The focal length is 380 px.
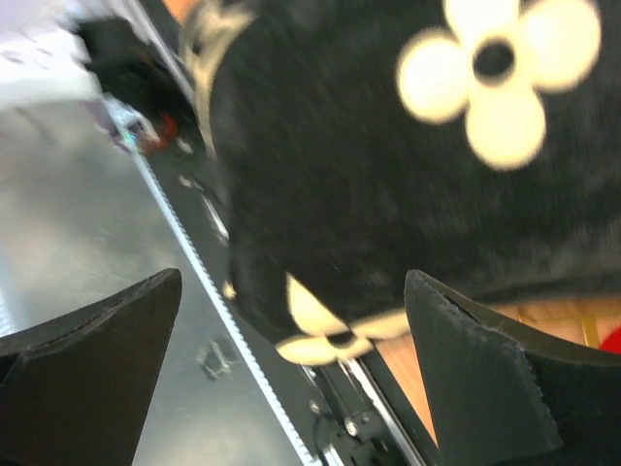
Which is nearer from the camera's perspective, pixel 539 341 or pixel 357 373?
pixel 539 341

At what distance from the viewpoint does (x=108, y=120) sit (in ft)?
1.932

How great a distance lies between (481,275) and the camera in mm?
279

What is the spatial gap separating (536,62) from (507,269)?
139 mm

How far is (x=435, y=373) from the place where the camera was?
115 millimetres

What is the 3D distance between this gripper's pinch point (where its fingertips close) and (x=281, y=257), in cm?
16.3

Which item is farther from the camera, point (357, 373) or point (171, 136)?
point (171, 136)

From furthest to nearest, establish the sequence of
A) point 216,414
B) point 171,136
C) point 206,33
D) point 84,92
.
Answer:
1. point 171,136
2. point 216,414
3. point 84,92
4. point 206,33

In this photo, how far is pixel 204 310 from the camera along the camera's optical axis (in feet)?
1.720

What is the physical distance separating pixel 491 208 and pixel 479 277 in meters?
0.060

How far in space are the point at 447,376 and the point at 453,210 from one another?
0.167 metres

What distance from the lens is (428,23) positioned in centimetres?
23.4

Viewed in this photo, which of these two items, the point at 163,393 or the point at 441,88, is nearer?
the point at 441,88

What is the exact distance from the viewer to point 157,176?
55.8cm

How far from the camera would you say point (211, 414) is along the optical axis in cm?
51.1

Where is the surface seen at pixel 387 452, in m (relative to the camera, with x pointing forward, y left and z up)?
(0.444, -0.095, -0.264)

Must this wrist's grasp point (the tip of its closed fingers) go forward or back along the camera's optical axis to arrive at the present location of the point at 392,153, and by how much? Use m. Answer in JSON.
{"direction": "forward", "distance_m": 0.101}

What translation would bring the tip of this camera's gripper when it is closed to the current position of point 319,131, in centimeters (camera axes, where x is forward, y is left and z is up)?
(12.0, -1.5, 9.0)

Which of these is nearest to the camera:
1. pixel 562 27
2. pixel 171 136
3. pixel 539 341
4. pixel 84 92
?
pixel 539 341

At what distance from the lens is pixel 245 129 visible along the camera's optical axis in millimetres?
297

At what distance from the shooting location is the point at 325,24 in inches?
10.51

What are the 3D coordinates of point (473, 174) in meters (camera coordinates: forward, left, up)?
(0.240, -0.106, 0.036)

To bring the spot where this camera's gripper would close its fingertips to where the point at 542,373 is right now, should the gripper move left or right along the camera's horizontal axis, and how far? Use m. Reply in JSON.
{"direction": "right", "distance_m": 0.046}

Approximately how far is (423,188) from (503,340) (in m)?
0.182

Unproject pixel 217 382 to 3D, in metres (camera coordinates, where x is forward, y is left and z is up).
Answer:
(0.512, 0.122, -0.207)

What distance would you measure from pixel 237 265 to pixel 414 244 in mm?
165
